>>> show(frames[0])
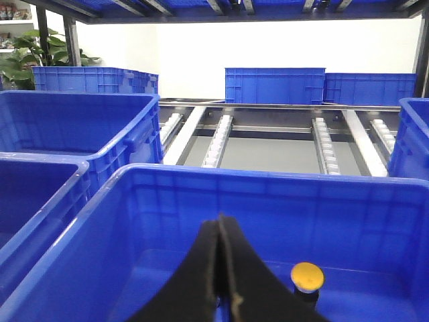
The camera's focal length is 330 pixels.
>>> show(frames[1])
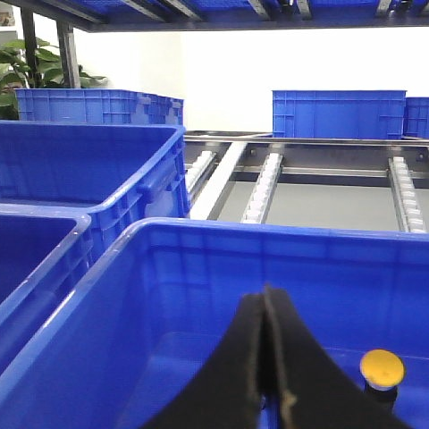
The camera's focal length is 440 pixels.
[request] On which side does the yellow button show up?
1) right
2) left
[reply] 1
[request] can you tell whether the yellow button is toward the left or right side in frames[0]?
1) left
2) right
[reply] 2
